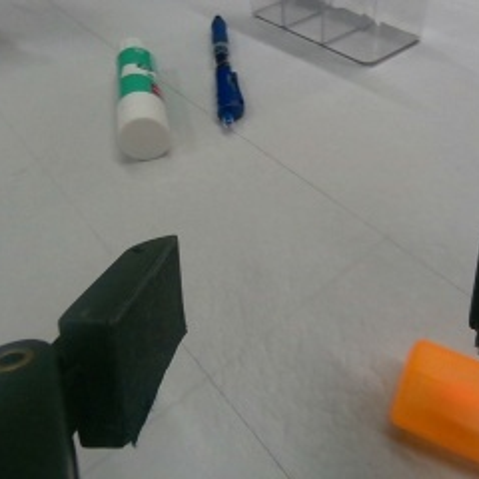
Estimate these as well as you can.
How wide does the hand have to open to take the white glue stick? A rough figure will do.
The white glue stick: about 0.02 m.
